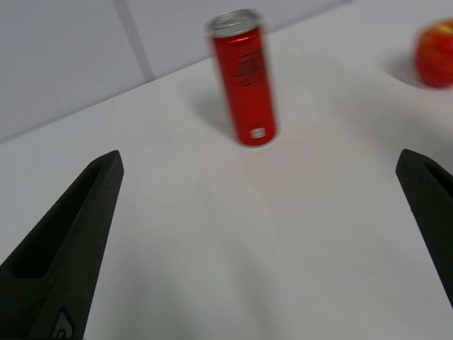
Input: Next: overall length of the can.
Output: It measures roughly 15.1 centimeters.
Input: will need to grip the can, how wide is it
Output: Probably around 4.9 centimeters.
